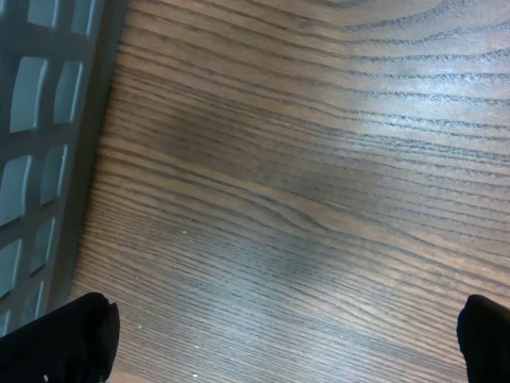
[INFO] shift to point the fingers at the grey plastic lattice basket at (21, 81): Left: 8.1 cm, up: 5.6 cm
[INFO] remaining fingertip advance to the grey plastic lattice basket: 4.4 cm
